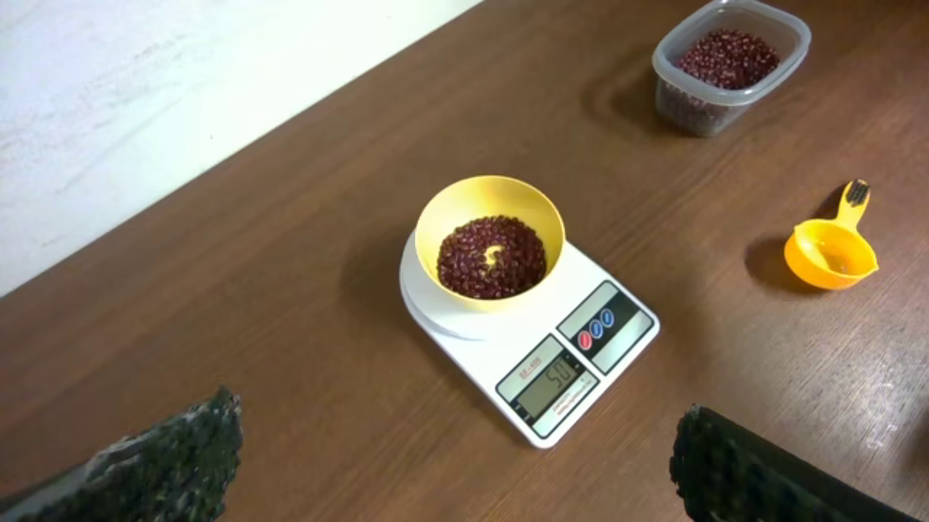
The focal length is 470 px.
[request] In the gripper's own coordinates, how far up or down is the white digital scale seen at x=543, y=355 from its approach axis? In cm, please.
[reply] 16.9 centimetres down.
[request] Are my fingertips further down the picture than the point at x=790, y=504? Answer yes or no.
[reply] No.
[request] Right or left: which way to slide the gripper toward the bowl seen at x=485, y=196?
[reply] Right.
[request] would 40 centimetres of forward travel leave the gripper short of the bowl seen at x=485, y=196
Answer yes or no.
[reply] No.
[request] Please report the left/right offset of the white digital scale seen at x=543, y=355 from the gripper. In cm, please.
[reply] 6.4 centimetres right.
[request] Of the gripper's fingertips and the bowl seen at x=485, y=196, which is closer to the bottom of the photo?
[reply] The gripper's fingertips.
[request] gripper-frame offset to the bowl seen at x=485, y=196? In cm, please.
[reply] 1.7 centimetres right; 6.0 centimetres down; 33.1 centimetres forward.
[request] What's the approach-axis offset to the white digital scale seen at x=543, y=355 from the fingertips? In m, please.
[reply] 0.245 metres.
